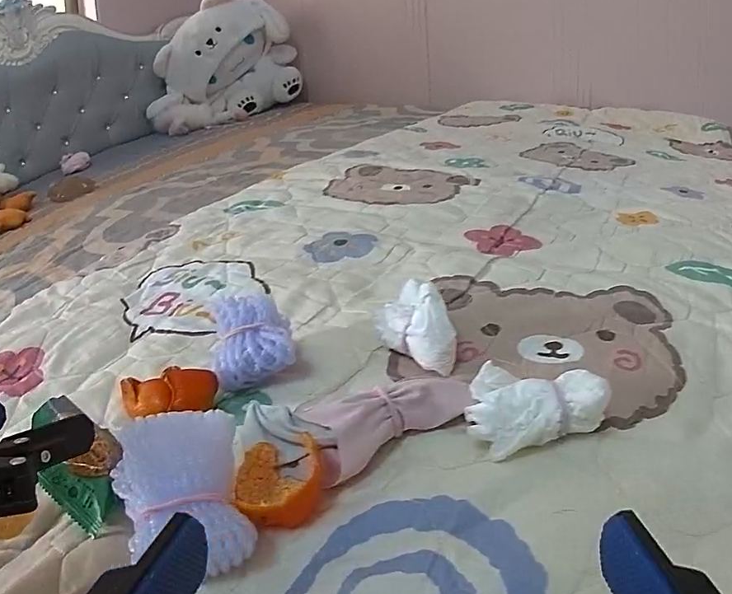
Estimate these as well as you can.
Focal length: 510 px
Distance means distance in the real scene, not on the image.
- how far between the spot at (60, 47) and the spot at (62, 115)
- Approximately 0.29 m.
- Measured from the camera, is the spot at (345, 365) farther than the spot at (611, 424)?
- Yes.
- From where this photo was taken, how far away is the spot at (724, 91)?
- Approximately 1.14 m.
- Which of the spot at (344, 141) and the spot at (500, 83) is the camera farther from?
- The spot at (500, 83).
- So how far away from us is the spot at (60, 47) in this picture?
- Approximately 1.55 m.
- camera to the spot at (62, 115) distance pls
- Approximately 1.64 m.
